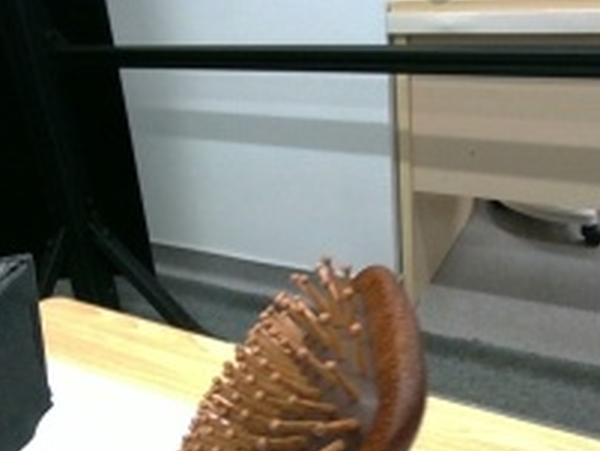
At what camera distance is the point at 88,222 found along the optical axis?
151.3 cm

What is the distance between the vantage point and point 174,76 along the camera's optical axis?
160.1 centimetres

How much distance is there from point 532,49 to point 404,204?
1.900 ft

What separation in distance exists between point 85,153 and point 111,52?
0.277 m

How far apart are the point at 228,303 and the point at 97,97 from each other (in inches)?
24.97

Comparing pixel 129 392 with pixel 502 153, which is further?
pixel 502 153

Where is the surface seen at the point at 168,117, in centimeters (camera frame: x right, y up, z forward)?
(-33.9, 27.6, 166.1)

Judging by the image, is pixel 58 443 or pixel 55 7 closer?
pixel 58 443

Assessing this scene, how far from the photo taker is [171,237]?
1.832m

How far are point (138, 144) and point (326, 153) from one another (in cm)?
55.6

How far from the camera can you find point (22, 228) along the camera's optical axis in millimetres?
1566

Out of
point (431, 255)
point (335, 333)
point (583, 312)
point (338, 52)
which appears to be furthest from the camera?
point (431, 255)

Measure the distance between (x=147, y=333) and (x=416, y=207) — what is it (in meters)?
1.044

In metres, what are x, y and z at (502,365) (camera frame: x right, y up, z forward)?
(0.438, -0.304, 1.407)

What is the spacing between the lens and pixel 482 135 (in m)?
1.356

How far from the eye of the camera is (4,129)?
147.6 centimetres

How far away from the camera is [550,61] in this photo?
0.933 meters

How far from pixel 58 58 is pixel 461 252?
1165 millimetres

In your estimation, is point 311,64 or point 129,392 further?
point 311,64

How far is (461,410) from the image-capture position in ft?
1.504

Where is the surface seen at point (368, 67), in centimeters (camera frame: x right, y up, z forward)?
(10.9, 25.4, 105.1)

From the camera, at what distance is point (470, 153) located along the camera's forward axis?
54.55 inches

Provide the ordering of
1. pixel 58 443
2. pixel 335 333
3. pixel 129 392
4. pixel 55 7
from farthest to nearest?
pixel 55 7
pixel 129 392
pixel 58 443
pixel 335 333
